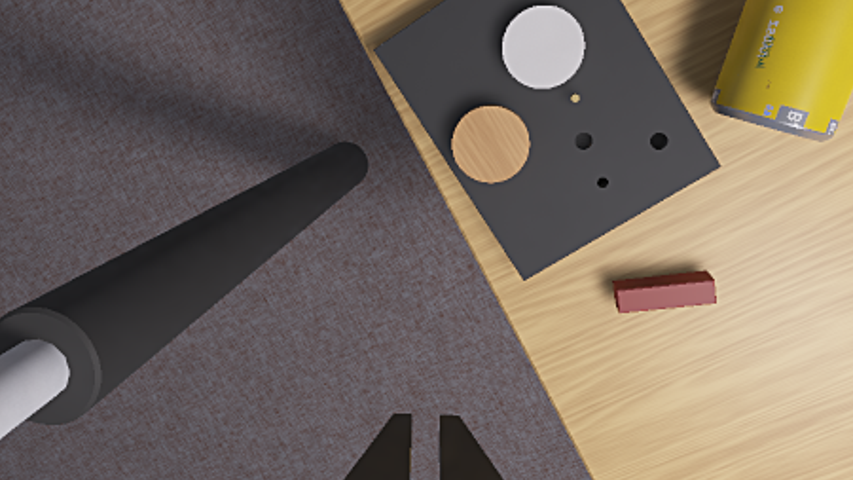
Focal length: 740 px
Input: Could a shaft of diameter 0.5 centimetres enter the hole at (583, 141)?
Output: yep
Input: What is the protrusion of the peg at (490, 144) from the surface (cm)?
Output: 1.1
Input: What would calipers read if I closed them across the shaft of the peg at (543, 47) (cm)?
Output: 4.7
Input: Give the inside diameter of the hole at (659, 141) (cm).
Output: 1.0
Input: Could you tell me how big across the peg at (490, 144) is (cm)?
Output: 4.6
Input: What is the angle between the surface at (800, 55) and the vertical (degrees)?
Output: 77
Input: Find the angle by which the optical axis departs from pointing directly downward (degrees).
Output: 16
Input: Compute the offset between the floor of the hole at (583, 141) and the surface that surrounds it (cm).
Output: 0.8
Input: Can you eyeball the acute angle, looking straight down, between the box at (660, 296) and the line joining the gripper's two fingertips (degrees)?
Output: 10
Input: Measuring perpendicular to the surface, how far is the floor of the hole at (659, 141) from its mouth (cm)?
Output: 1.1
